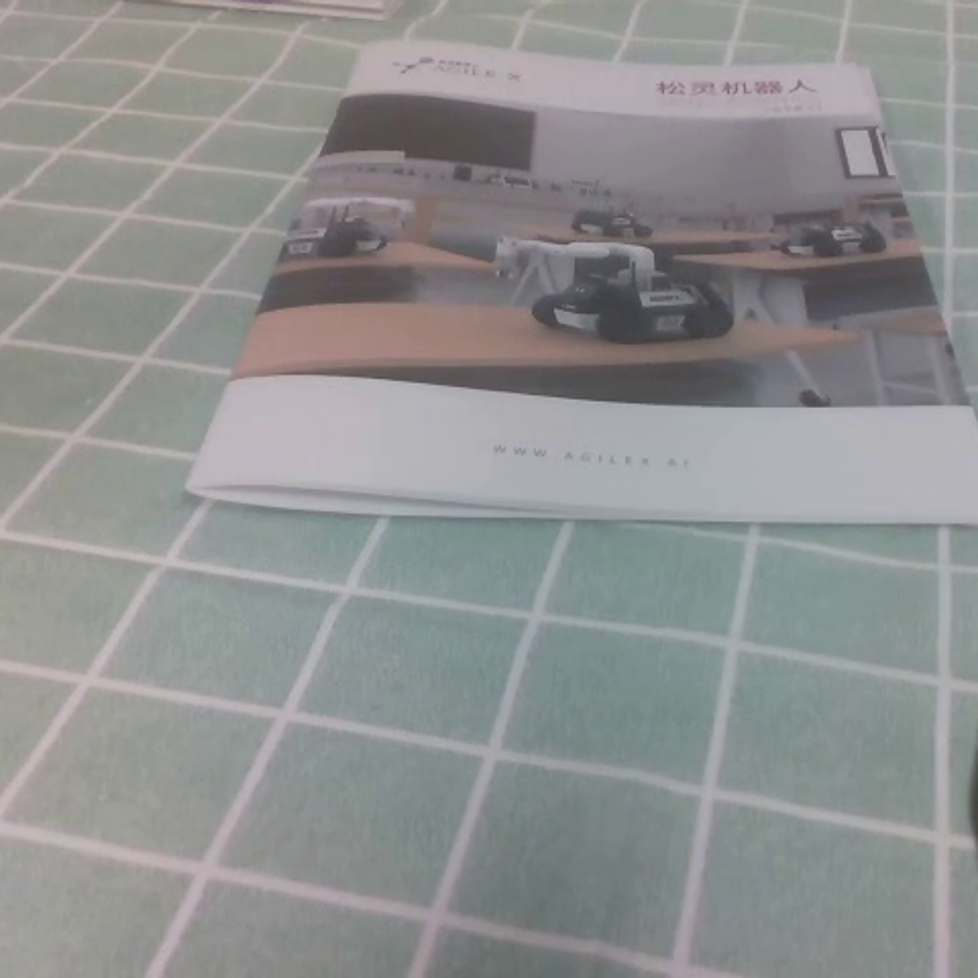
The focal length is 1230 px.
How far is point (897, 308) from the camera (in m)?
0.384
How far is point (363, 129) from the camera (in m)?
0.466
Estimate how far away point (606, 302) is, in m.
0.387
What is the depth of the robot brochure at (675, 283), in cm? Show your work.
True size: about 20.9 cm
Opposite edges: (272, 275), (934, 289)
Size in pixels = sqrt((934 - 272)^2 + (289 - 275)^2) = 662 px
Depth = focal length * true size / size in pixels = 1230 * 20.9 / 662 = 38.8 cm
